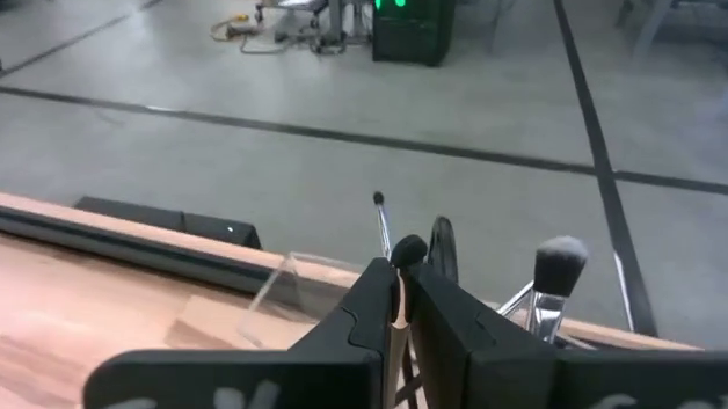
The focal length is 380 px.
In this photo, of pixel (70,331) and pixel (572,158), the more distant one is pixel (572,158).
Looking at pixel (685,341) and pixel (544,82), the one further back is pixel (544,82).
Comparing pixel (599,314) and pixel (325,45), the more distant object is pixel (325,45).
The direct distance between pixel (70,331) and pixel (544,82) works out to 251.3 cm.
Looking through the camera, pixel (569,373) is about 3.6 cm away.
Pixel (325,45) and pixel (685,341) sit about 255.4 cm from each other.
